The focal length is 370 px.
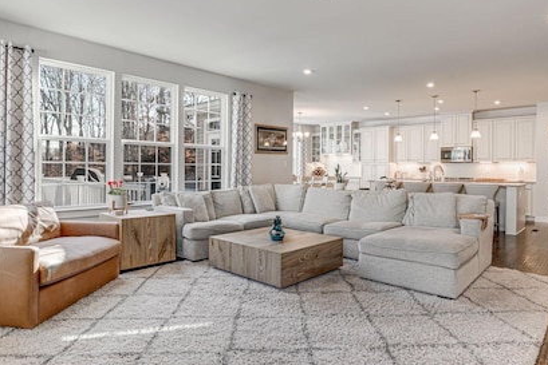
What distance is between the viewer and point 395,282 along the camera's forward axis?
361 centimetres

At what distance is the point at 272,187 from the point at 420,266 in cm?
323

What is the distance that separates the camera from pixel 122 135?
503 centimetres

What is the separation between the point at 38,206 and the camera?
350 centimetres

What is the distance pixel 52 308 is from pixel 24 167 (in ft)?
6.43

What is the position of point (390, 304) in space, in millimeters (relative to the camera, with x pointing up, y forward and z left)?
(-1000, 3174, -950)

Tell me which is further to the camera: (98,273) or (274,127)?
(274,127)

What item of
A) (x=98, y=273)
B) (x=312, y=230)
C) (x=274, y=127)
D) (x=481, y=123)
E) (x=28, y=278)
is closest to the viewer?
(x=28, y=278)

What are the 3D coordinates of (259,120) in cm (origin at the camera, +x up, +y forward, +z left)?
(119, 712, 30)

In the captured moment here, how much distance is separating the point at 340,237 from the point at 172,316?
219 centimetres

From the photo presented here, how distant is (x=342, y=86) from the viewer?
7.14 metres

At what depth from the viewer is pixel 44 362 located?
2.12 metres

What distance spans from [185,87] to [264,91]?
1.89 meters

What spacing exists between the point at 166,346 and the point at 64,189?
307 cm

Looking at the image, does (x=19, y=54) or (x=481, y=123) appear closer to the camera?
(x=19, y=54)

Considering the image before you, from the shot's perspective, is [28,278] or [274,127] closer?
[28,278]

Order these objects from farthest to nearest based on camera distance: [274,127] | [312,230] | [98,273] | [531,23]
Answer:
[274,127] > [312,230] > [531,23] > [98,273]

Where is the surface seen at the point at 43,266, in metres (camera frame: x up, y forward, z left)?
(-0.61, 2.65, 1.68)

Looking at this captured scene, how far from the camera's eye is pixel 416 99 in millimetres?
8471

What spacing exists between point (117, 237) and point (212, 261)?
3.41 feet

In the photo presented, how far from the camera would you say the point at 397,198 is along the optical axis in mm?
5043

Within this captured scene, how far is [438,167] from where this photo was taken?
1073cm

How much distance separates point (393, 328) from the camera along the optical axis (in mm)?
2710
